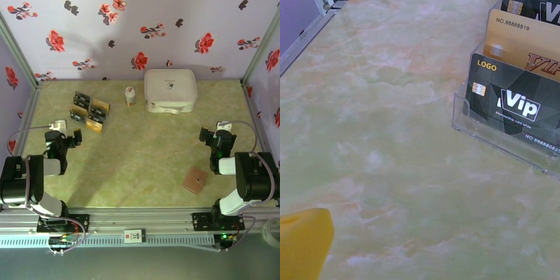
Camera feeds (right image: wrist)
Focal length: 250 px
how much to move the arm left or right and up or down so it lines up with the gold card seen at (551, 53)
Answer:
6.2 centimetres to the right / 3.3 centimetres up
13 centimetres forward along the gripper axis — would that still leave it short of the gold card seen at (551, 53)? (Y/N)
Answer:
N
